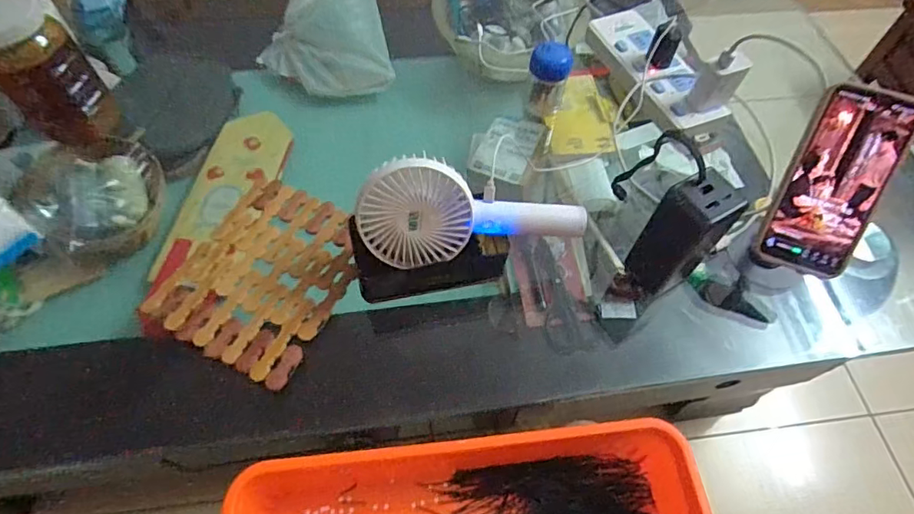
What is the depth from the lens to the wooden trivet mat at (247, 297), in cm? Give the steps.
Opposite edges: (309, 196), (206, 356)
True size across the line of sight: about 19.5 cm
Apparent size = sqrt((309 - 206)^2 + (356 - 196)^2) = 190 px
Focal length: about 520 px
Depth = focal length * true size / apparent size = 520 * 19.5 / 190 = 53.4 cm
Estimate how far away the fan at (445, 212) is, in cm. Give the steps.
Opposite edges: (367, 249), (584, 208)
True size across the line of sight: about 20.1 cm
Apparent size = sqrt((584 - 367)^2 + (249 - 208)^2) = 221 px
Depth = focal length * true size / apparent size = 520 * 20.1 / 221 = 47.3 cm
